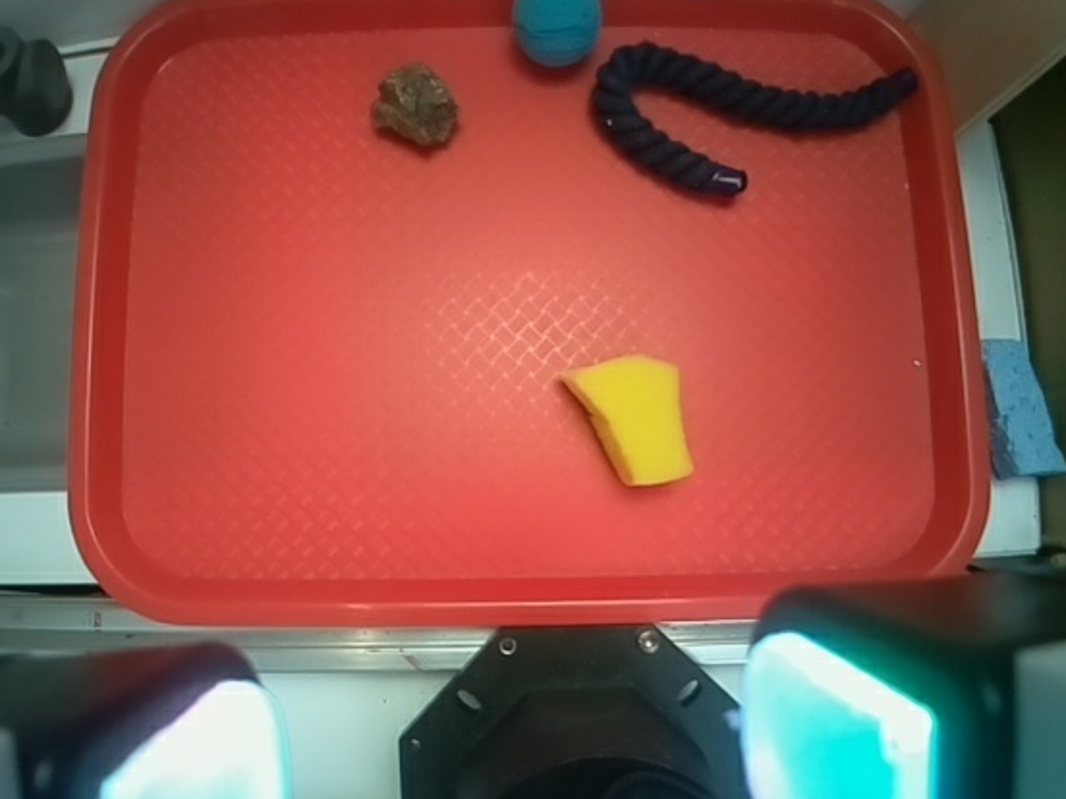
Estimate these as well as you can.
An arm moving in from the image's right side grabs the first object it reaches horizontally. Which is it, the yellow sponge wedge or the rock?
Answer:
the yellow sponge wedge
To push the yellow sponge wedge toward the rock, should I put my hand on the right or left side of the yellow sponge wedge, as seen from the camera?
Answer:
right
Suppose the gripper picks items starting from the bottom of the frame and working up. Which of the yellow sponge wedge or the rock does it pick second?
Answer:
the rock
